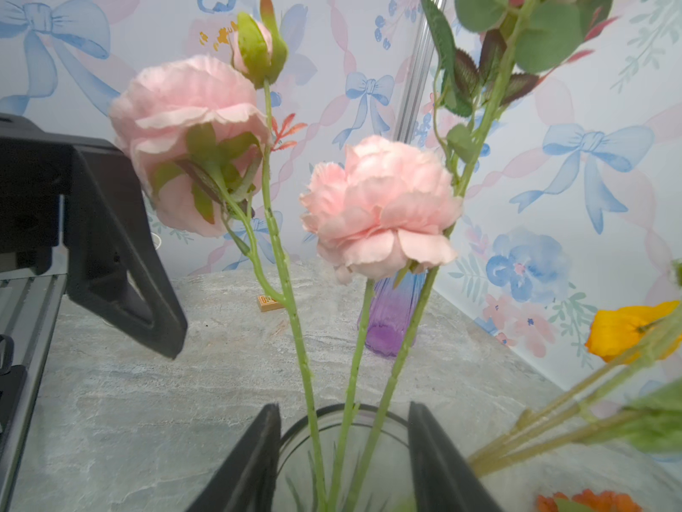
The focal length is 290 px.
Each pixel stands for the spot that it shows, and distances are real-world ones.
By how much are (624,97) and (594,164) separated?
9.4 cm

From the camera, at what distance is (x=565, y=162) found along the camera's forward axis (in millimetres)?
500

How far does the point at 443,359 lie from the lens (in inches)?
20.55

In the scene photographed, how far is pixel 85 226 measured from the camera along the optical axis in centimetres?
12.1

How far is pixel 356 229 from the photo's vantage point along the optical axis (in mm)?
121

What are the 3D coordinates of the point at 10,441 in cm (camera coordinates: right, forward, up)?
(-34.7, 30.7, -18.2)

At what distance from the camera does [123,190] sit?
114 mm

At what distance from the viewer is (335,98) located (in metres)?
0.657

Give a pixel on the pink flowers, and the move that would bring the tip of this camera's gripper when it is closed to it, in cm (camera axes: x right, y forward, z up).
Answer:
(381, 208), offset (1.3, 2.0, 6.9)

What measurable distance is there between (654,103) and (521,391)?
45.6cm

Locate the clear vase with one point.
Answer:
(381, 446)

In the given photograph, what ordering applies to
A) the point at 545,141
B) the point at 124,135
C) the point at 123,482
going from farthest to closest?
the point at 545,141 > the point at 123,482 > the point at 124,135

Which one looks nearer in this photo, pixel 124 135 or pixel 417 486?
pixel 417 486

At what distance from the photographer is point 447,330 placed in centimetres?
60.2

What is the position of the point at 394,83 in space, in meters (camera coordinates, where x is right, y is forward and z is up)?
(0.135, 0.721, 0.405)

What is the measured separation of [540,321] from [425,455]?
61.2 centimetres

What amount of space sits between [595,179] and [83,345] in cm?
83.2

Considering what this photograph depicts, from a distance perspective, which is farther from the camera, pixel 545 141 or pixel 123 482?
pixel 545 141

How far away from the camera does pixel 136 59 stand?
453mm
